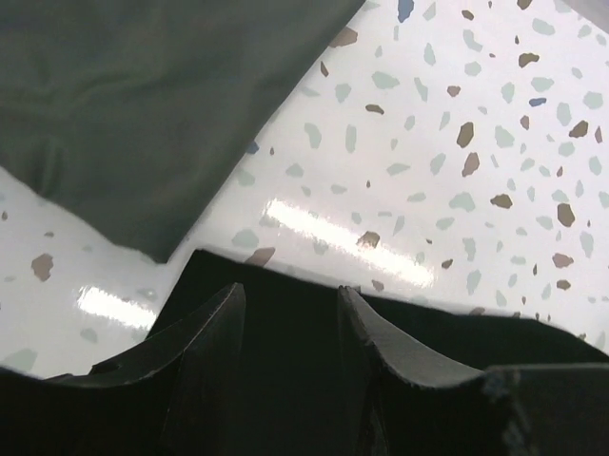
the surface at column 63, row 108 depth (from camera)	20.8 cm
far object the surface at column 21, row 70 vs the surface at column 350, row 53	The surface at column 350, row 53
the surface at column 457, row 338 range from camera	28.2 cm
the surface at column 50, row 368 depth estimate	23.1 cm
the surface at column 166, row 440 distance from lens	6.4 cm
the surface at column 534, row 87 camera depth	29.0 cm
